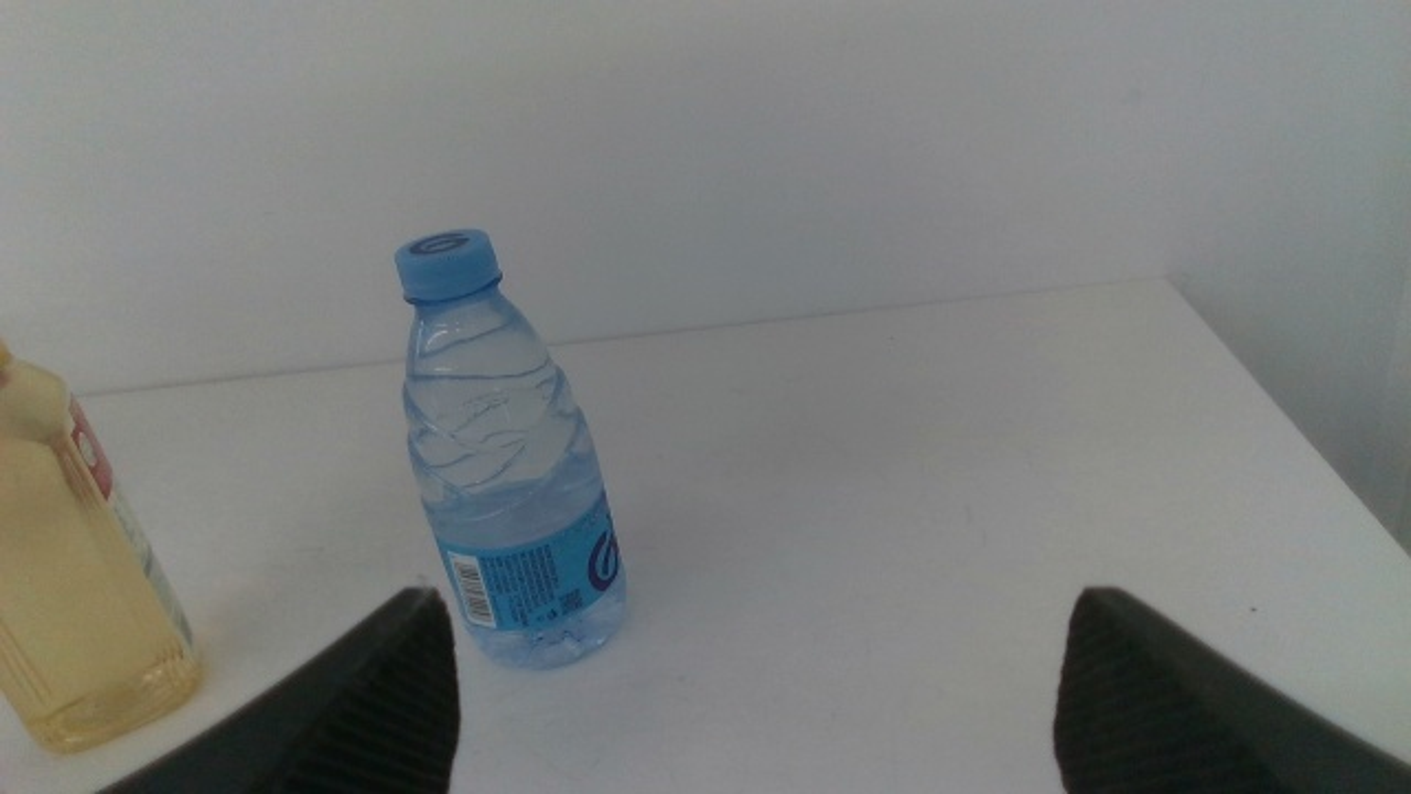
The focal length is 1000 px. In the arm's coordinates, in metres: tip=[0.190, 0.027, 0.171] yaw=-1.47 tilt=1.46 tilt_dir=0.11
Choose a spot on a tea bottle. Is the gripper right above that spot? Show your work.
Tea bottle: pixel (65, 596)
Going straight down, the gripper lands: below the image
Offset right in the image ≈ -0.252 m
Offset up in the image ≈ 0.196 m
Image right, in the arm's axes = (cos(yaw), sin(yaw)) = (cos(-1.47), sin(-1.47)) = (0.101, -0.995)
Image up, in the arm's axes = (-sin(yaw), cos(yaw)) = (0.995, 0.101)
Move = offset right × image right + offset up × image up = -0.252 × (0.101, -0.995) + 0.196 × (0.995, 0.101) = (0.170, 0.271) m
New position = tip + move = (0.190, 0.027) + (0.170, 0.271) = (0.360, 0.298) m
Distance to move = √(0.170² + 0.271²) = 0.320 m
Lined up (within 0.02 m)? 0.320 ≥ 0.02, so no
